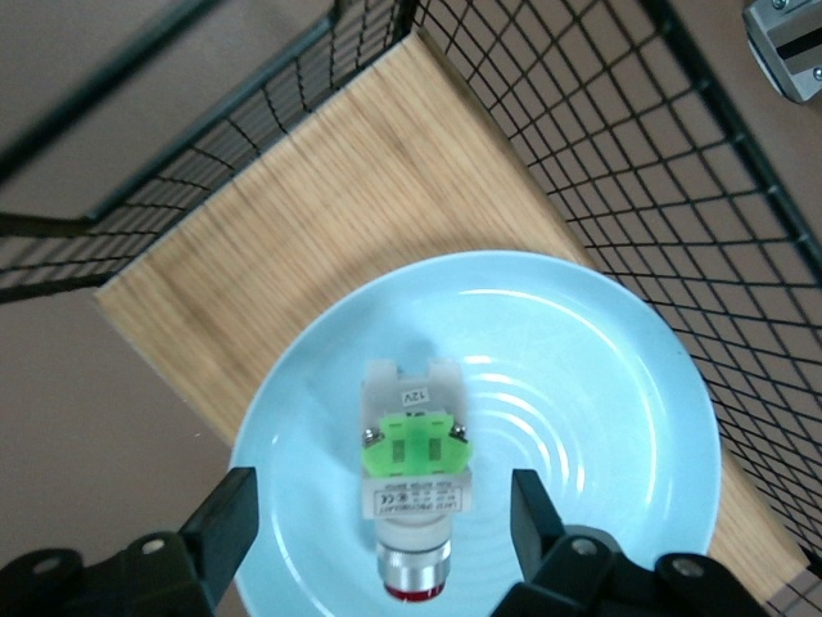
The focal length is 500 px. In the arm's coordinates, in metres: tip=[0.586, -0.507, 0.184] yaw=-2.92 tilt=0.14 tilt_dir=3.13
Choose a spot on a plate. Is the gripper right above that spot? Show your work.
Plate: at (588, 395)
Where the gripper would land: (383, 502)
Gap right in the image ≈ 0.082 m
Gap up in the image ≈ 0.024 m
Image right, in the arm's axes = (cos(yaw), sin(yaw)) = (cos(-2.92), sin(-2.92)) = (-0.976, -0.220)
Image up, in the arm's axes = (-sin(yaw), cos(yaw)) = (0.220, -0.976)
Move = gap right × image right + gap up × image up = 0.082 × (-0.976, -0.220) + 0.024 × (0.220, -0.976) = (-0.075, -0.041) m
Goal = tip + move = (0.586, -0.507) + (-0.075, -0.041) = (0.511, -0.548) m
Distance to move = √((-0.075)² + (-0.041)²) = 0.085 m
Lined up (within 0.02 m)? 0.085 ≥ 0.02, so no
